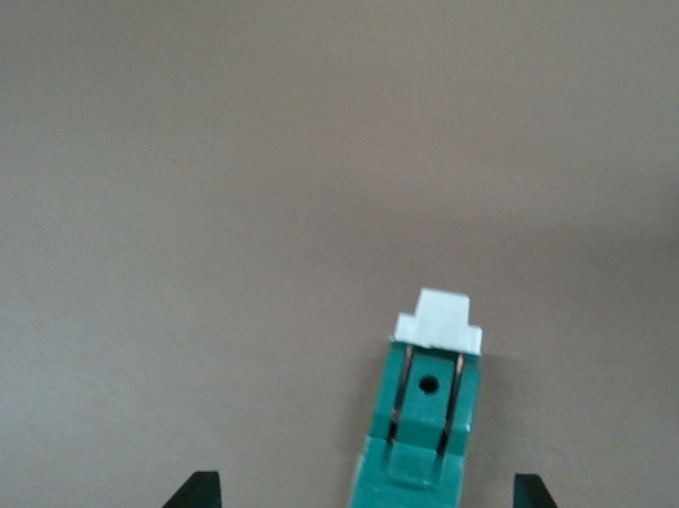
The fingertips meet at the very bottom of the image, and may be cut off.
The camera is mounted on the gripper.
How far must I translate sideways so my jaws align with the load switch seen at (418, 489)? The lateral move that lines the hand up with the load switch seen at (418, 489) is 1.8 cm right.
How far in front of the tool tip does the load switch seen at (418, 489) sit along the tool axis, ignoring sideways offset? The fingertips would draw even with the load switch seen at (418, 489) after a forward move of 4.0 cm.
